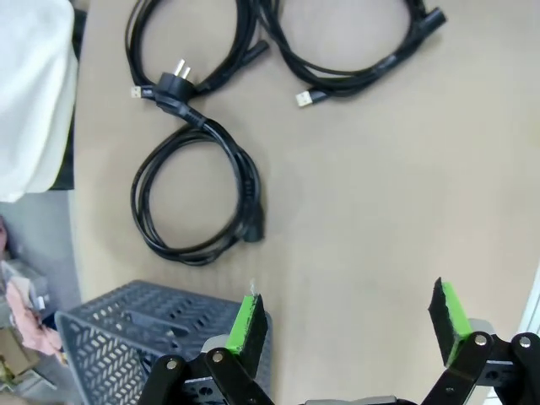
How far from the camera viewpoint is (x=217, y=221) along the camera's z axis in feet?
1.073

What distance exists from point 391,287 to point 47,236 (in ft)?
7.333

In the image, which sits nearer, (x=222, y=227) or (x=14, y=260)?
(x=222, y=227)

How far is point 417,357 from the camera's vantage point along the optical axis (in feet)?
0.969

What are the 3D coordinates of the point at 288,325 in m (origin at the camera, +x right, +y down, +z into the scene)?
(0.020, 0.133, 0.328)

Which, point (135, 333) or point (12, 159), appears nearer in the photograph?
point (135, 333)

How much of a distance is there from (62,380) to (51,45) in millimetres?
3236

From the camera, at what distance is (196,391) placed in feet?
0.286

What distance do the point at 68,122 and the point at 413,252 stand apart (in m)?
0.476

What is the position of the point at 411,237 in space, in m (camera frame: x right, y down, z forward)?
(0.138, 0.030, 0.277)

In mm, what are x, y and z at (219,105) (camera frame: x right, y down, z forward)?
(-53, -106, 303)

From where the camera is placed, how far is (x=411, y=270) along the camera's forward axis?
0.926 ft

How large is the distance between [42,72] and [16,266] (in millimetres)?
2379

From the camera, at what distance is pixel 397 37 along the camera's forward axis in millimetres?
245

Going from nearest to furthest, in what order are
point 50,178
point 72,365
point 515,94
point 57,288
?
point 515,94 → point 72,365 → point 50,178 → point 57,288

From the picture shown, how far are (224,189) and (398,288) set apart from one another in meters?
0.209

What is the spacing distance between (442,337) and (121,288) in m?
0.354

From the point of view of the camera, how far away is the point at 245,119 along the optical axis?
0.299 meters

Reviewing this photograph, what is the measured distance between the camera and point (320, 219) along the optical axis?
298 mm

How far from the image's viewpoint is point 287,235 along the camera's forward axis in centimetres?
31.0

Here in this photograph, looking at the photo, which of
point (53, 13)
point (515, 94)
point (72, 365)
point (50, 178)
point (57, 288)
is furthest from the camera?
point (57, 288)

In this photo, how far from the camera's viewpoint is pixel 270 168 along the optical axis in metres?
0.302

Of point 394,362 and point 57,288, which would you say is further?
point 57,288
